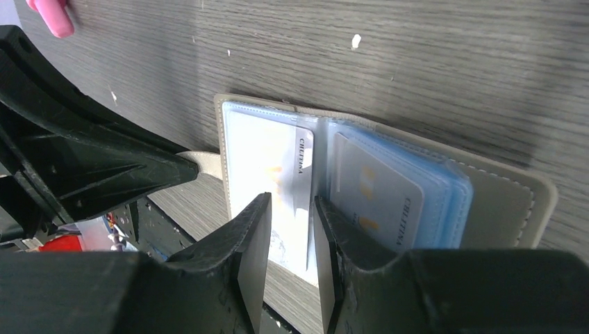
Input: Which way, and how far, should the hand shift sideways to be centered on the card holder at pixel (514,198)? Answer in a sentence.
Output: The arm's lateral step to align the jaws with the card holder at pixel (514,198) is 74 mm to the right.
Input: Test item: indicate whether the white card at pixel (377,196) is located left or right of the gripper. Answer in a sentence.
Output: In the photo, the white card at pixel (377,196) is found to the right of the gripper.
